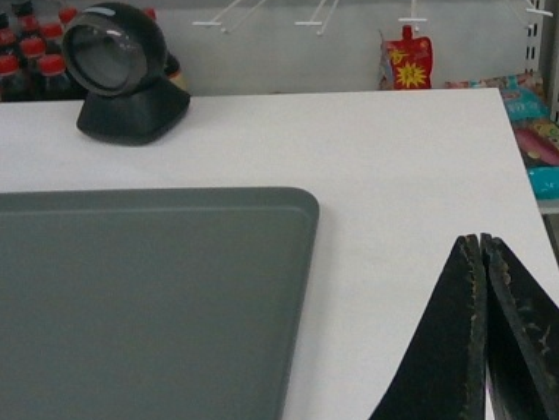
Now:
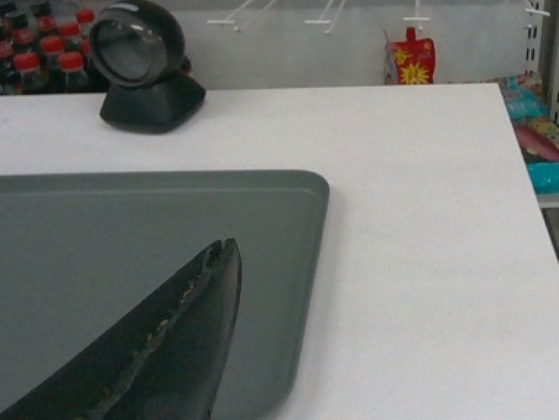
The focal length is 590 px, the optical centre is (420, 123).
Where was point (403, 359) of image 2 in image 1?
hidden
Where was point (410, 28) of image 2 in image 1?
[406, 27]
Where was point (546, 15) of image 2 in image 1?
[548, 14]
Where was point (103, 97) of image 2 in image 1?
[80, 106]
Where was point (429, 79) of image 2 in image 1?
[426, 80]
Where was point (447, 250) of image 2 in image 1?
hidden
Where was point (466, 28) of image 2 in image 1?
[464, 26]
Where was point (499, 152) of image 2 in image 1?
[501, 165]
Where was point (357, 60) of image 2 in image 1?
[352, 60]
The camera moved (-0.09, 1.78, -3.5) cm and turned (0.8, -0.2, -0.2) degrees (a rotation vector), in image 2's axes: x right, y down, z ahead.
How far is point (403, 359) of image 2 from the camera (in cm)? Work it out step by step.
Match in image 1: hidden, so can't triangulate
Depth by eye ≈ 37.9 cm
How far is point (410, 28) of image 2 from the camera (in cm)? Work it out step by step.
Match in image 1: (406, 27)
Lens distortion: small
Without the rotation = (406, 27) rotated by (-0.8, 0.2, 0.2) degrees = (408, 35)
Disparity in y = 35 − 28 = 7 px, too small to triangulate
Depth by eye ≈ 109.5 cm
